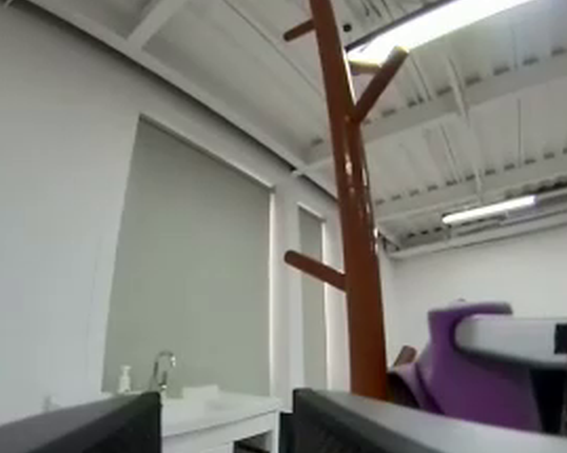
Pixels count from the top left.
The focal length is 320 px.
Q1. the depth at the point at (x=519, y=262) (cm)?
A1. 390.7 centimetres

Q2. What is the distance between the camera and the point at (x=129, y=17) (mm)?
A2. 1529 millimetres

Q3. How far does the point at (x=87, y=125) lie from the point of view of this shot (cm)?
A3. 143.3 centimetres

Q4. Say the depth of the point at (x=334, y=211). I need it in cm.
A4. 373.2 centimetres

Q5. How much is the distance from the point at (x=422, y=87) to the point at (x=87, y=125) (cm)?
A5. 229.2 centimetres

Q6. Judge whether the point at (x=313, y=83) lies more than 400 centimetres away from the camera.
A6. no

